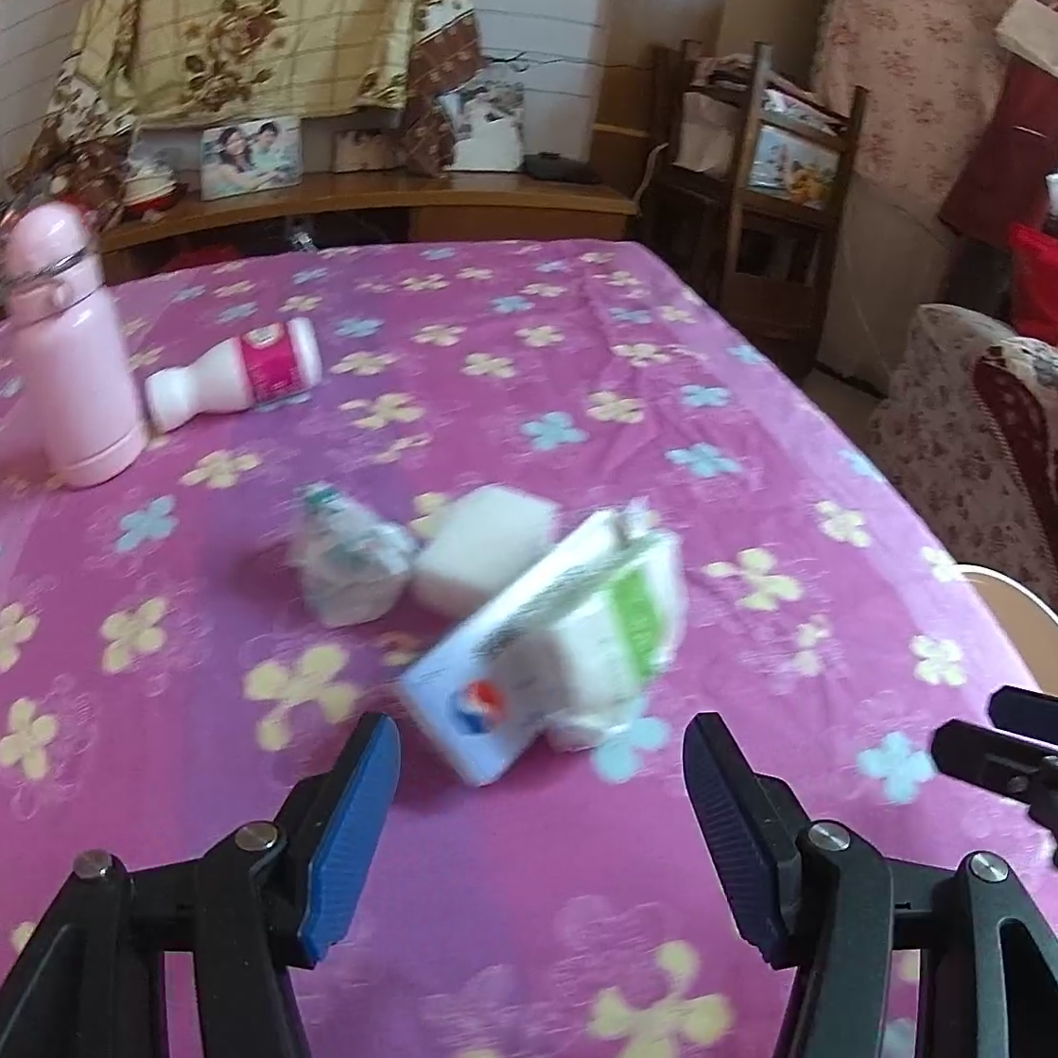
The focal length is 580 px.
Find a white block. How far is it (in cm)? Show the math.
Pixel: (482, 546)
Edge pixels: (414, 596), (535, 495)
Size in pixels = √((535 - 414)² + (596 - 495)²) = 158 px
Physical size ≈ 6.8 cm
Depth = focal length × physical size / size in pixels = 580 × 6.8 / 158 = 25.0 cm
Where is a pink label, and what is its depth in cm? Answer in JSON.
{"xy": [278, 360], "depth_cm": 31.2}
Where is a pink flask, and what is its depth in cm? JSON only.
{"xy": [71, 353], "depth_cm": 21.6}
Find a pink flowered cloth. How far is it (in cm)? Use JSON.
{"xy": [66, 684], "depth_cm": 19.0}
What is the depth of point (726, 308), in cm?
126.8
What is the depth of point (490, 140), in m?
1.250
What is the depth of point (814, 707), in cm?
23.1
